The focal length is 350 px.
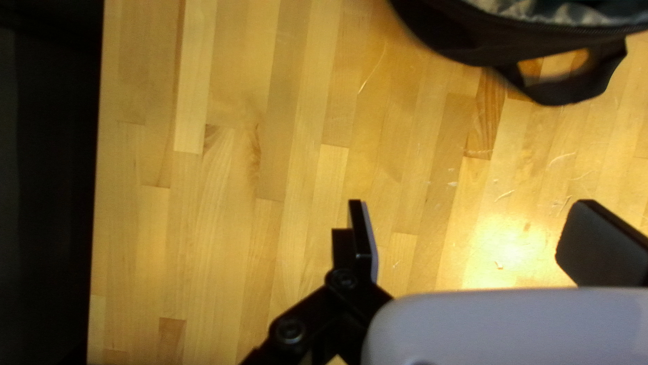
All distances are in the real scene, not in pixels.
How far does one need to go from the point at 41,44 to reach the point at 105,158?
0.737 ft

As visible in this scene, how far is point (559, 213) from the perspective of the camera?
0.363 metres

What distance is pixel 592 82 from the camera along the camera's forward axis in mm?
340

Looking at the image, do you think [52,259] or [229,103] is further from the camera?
[52,259]

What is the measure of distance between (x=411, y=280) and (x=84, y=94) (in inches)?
20.50

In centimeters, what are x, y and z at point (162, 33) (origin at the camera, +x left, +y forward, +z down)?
(14.8, 33.0, -14.5)

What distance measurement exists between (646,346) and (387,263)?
0.306 meters

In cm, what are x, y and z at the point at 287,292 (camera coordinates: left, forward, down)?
(3.7, 37.5, 10.9)

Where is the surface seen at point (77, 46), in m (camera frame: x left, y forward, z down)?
(0.343, 0.497, -0.200)

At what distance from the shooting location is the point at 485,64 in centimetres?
33.1

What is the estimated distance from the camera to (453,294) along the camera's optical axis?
0.080 metres

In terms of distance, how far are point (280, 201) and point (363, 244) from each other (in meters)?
0.249

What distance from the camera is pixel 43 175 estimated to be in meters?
0.472

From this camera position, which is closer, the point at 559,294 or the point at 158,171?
the point at 559,294

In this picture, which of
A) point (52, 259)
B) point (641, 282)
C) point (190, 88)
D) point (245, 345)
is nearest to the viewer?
point (641, 282)

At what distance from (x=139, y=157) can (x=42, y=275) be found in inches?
11.43

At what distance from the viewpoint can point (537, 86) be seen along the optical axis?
342 millimetres

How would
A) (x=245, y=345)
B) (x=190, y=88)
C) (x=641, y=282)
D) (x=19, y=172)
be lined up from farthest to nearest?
(x=19, y=172), (x=245, y=345), (x=190, y=88), (x=641, y=282)

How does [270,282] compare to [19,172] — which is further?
[19,172]

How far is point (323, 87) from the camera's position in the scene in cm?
34.0

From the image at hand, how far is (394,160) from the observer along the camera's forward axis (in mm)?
353

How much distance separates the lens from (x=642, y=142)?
35.2 cm

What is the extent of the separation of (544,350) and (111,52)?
39.2 cm
